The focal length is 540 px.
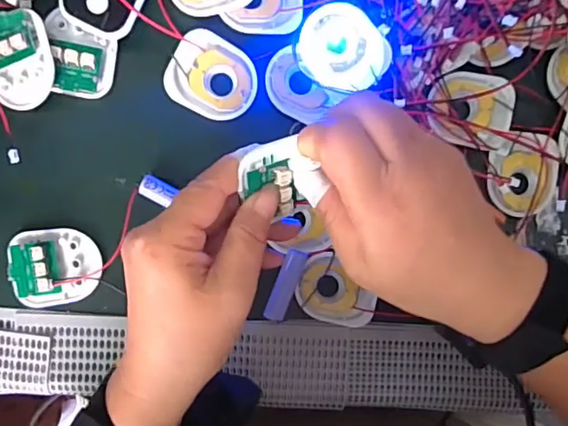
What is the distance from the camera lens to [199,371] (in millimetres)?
249

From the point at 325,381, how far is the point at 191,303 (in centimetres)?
16.4

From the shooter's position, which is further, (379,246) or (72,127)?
(72,127)

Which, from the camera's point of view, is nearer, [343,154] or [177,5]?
[343,154]

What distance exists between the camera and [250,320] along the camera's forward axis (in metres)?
0.360

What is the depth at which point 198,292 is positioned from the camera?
24.1 cm

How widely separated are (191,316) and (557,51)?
31.4 cm

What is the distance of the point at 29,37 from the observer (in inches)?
13.86

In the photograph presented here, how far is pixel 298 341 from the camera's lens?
0.363 m

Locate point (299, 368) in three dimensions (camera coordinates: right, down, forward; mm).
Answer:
(10, 109, 362)

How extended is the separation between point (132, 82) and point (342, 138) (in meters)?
0.189

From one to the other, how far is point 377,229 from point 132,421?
151mm

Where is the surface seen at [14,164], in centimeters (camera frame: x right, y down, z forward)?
(-17.4, -3.0, 35.5)

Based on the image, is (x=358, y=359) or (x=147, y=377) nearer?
(x=147, y=377)

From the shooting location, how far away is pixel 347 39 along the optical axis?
362 millimetres

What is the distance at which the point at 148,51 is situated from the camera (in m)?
0.368

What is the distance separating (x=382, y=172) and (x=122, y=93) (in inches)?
8.22

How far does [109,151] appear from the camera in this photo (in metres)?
0.364

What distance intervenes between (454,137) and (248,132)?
141mm

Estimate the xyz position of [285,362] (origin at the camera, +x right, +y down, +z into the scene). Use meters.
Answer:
(0.001, 0.104, 0.362)

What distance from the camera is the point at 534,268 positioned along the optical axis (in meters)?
0.260
